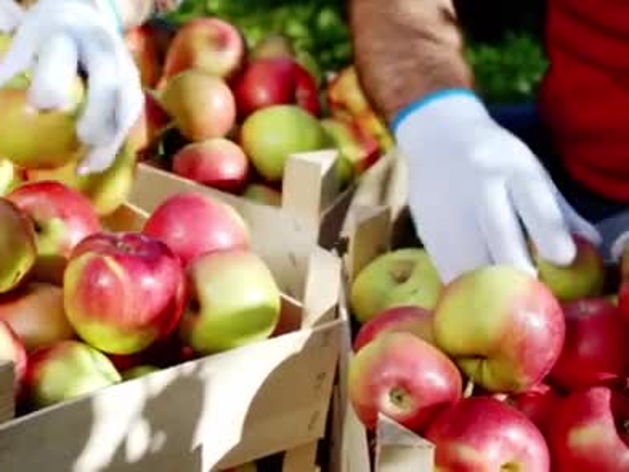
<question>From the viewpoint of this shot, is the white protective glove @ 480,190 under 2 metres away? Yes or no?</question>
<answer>yes</answer>
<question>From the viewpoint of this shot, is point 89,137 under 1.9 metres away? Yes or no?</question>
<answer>yes</answer>
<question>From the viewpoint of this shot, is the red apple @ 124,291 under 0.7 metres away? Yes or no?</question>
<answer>no</answer>
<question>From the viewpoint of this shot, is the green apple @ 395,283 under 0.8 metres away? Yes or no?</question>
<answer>no</answer>
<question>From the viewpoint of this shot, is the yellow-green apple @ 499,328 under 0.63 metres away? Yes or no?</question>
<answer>no</answer>
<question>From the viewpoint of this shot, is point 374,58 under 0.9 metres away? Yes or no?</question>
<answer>no</answer>
